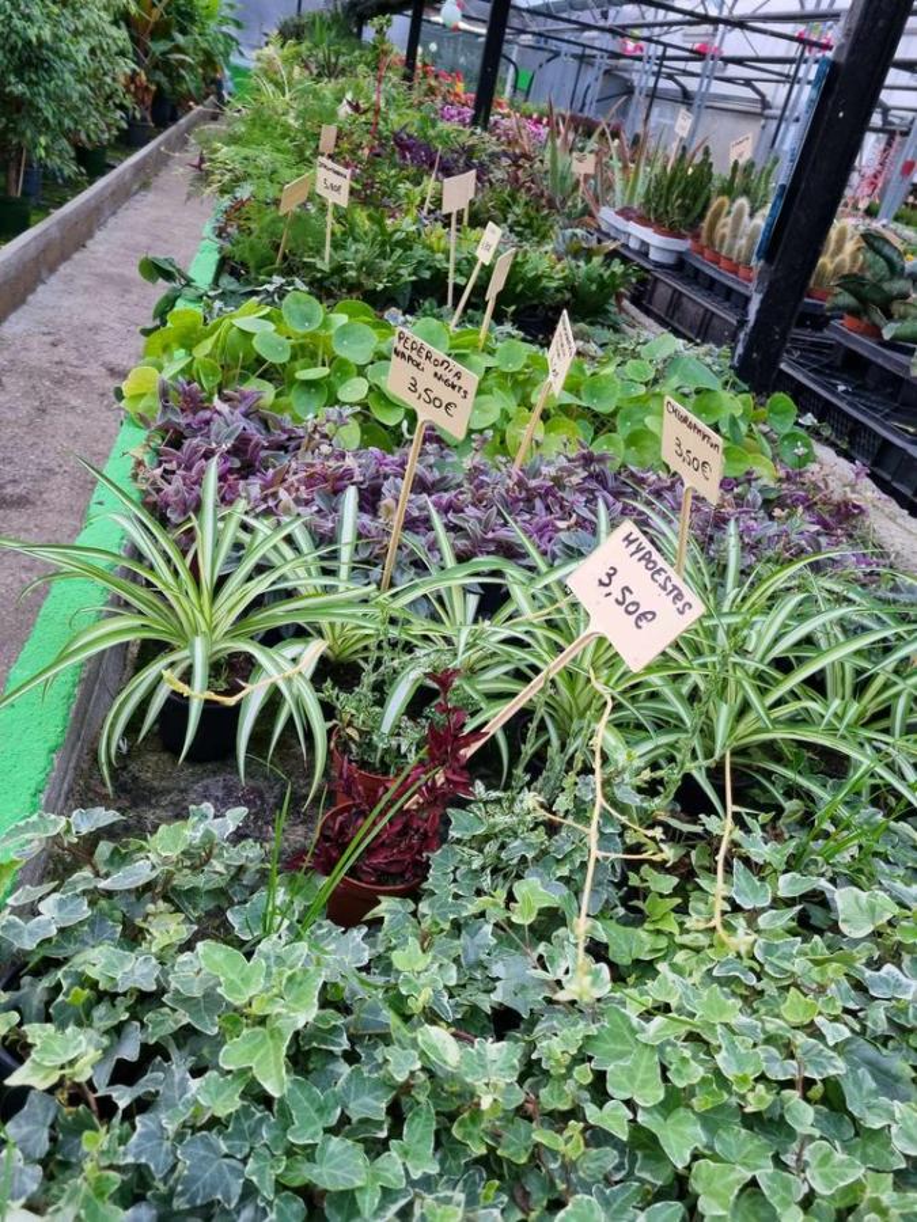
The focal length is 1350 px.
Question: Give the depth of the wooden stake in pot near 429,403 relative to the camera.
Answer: 1.41 metres

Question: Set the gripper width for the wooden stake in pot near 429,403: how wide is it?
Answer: 0.09 metres

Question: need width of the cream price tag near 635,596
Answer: 0.08 metres

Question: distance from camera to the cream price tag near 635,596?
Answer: 1.10 metres

